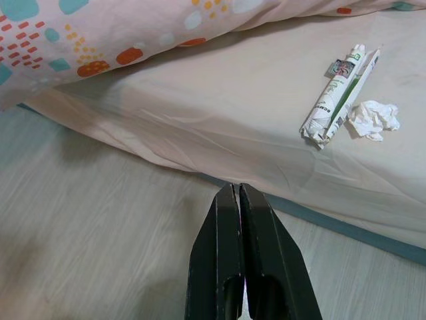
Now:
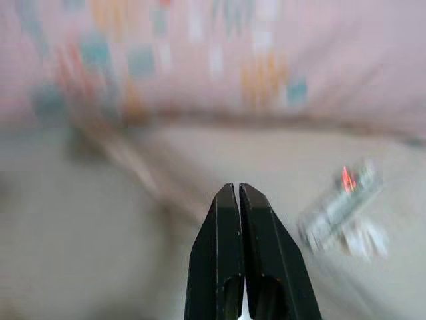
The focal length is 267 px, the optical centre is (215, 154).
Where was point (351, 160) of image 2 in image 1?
[335, 47]
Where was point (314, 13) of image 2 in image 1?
out of view
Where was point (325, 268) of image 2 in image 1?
[338, 161]
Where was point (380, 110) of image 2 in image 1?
out of view
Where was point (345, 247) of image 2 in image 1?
[352, 129]
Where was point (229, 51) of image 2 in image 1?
out of view
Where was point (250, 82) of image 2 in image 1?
out of view
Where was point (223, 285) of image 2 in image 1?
on the gripper
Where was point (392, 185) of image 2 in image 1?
[386, 56]
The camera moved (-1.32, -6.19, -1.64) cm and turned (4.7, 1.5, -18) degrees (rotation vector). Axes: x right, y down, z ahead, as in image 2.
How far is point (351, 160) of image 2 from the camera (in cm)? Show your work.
Match in image 1: (335, 47)
Lens distortion: small
With the camera's turn undone = (335, 47) rotated by (-4.7, -1.5, 18) degrees = (347, 112)
Shift in y = 112 - 160 = -48 px
Pixels from centre = 112 - 154 = -42 px
Depth = (focal length × move down - pixels from centre × move ahead) / shift = (267 × (-6.19) - (-42) × (-1.64)) / (-48) = (-1652.73 - 68.88) / (-48) = -1721.61 / (-48) = 35.9 cm
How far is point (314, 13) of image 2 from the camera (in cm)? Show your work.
Match in image 1: out of view, so can't triangulate
Depth by eye ≈ 28.9 cm
